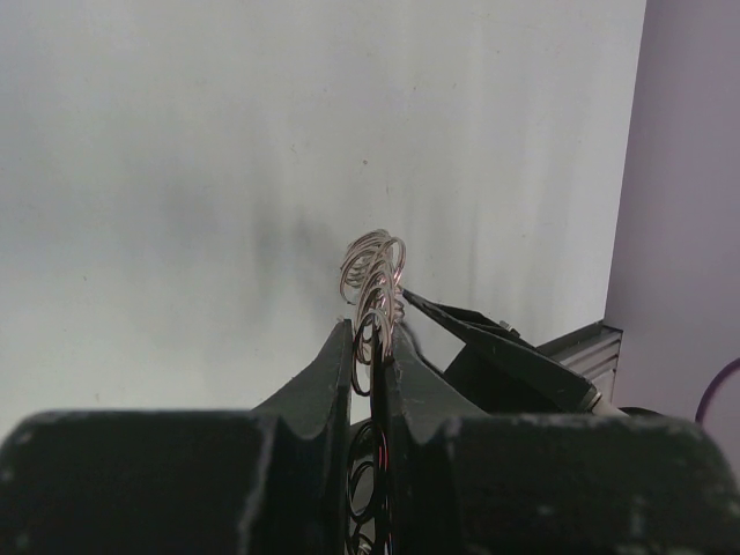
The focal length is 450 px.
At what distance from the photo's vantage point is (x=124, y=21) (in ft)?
0.856

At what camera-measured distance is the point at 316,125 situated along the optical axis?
35.4 cm

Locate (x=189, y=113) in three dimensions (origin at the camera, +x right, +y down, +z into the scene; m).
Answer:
(-0.121, -0.109, 0.293)

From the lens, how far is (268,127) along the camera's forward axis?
0.329 meters

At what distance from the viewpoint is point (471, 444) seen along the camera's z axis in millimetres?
37

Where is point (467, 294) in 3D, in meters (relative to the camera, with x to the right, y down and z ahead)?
(0.107, 0.015, 0.517)

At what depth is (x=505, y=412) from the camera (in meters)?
0.298

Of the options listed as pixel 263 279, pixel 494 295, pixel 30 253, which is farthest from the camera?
pixel 494 295

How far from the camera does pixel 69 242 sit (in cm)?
26.5

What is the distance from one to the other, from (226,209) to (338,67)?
0.146 meters

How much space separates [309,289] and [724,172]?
0.677 meters

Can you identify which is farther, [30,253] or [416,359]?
[30,253]

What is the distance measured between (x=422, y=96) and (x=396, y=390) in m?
0.381

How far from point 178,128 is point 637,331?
0.811m

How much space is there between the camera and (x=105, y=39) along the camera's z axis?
25.7 centimetres

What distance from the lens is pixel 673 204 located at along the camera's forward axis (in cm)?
73.1

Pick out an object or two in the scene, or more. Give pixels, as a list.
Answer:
- wire rings (376, 268)

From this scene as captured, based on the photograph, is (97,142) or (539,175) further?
(539,175)
